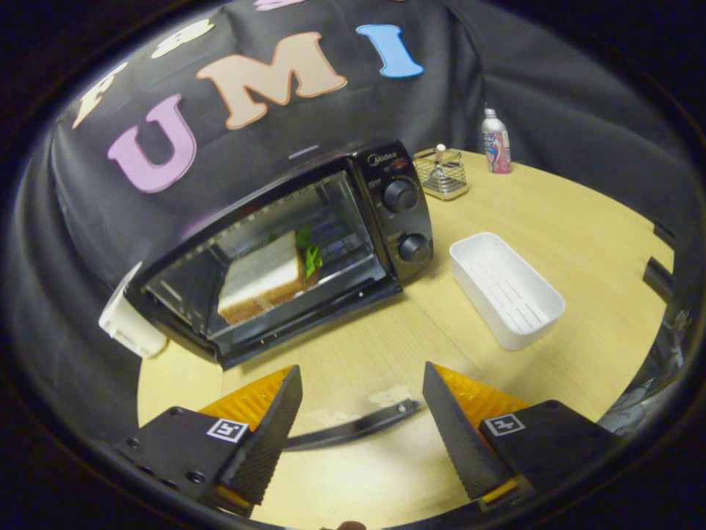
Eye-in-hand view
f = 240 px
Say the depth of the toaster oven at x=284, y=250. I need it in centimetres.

25.2

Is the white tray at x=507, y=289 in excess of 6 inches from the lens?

yes

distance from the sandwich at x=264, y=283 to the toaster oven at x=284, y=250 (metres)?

0.052

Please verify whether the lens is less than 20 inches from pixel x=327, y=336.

yes

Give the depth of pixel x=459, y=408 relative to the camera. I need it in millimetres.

77

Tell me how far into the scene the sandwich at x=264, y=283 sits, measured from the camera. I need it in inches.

8.6

